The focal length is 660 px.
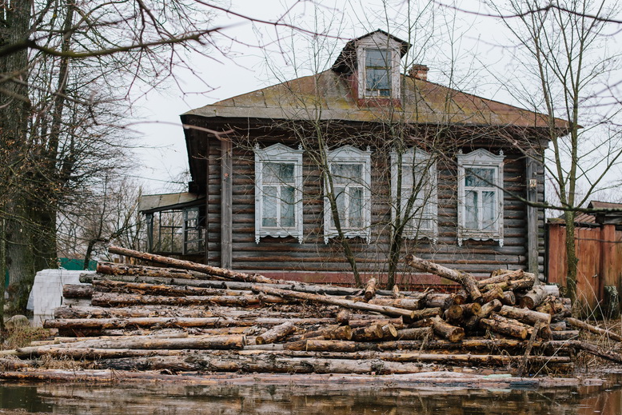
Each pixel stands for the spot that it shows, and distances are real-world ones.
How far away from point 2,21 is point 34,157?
340 cm

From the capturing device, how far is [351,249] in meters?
15.4

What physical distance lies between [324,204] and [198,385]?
769cm

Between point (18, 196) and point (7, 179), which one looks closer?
point (7, 179)

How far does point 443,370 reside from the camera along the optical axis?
29.2 ft

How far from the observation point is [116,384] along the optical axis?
825 cm

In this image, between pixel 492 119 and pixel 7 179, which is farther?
pixel 492 119

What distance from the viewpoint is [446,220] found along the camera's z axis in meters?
15.7

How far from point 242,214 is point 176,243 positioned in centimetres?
2846

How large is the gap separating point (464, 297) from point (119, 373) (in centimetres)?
493

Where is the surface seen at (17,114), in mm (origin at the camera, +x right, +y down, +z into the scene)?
(-6527, -2066, 14812)

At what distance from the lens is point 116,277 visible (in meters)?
11.1

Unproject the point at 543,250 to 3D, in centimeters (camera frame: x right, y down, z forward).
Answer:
(565, 105, 1617)

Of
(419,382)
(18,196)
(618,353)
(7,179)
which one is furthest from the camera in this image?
(18,196)

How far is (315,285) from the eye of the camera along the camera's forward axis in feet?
37.8

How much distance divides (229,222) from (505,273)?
657 centimetres

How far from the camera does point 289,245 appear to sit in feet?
50.6

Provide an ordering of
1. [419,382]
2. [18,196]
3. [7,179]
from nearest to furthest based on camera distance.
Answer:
1. [419,382]
2. [7,179]
3. [18,196]

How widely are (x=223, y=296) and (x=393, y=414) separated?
5.10 m

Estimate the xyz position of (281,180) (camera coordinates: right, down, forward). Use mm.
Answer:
(-639, -595, 14546)

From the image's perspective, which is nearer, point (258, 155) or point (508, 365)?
point (508, 365)

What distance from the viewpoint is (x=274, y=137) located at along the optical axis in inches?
607

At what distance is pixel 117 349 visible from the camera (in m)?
8.98
